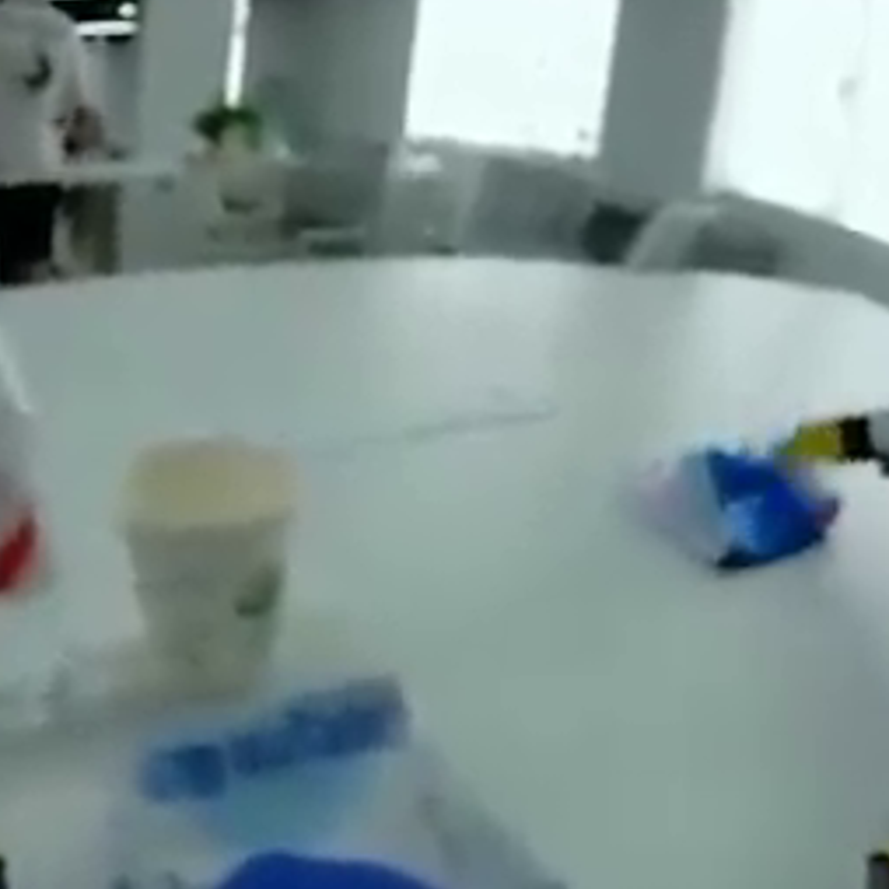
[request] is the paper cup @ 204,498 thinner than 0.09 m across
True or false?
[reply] True.
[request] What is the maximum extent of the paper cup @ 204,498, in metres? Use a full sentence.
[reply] At its longest, the paper cup @ 204,498 measures roughly 0.095 m.
